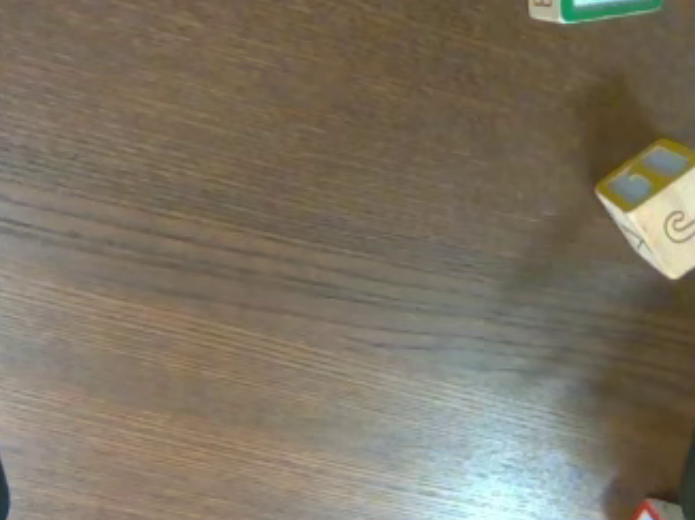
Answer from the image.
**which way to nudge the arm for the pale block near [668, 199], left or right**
Right

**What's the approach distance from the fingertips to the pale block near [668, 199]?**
5.0 inches

